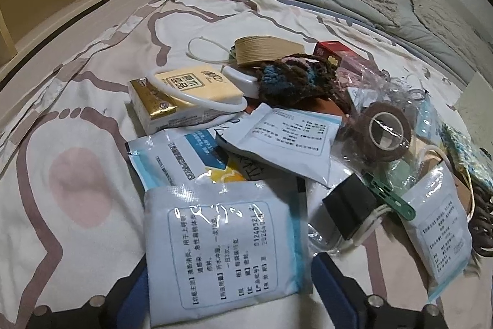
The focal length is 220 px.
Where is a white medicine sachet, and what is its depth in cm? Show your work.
Position in the image: (223, 252)
Opposite edges: (215, 182), (231, 310)
Apparent size = sqrt((231 - 215)^2 + (310 - 182)^2) = 129 px
Real size: about 6.5 cm
Distance = focal length * real size / apparent size = 220 * 6.5 / 129 = 11.1 cm
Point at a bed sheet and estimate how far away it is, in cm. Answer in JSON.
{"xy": [67, 180], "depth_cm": 11.8}
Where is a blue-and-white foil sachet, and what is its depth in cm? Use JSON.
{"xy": [171, 159], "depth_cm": 12.1}
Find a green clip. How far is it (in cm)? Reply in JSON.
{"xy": [389, 198], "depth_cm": 12.9}
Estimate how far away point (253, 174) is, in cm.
12.0
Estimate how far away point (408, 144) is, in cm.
12.6
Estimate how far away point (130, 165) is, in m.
0.130
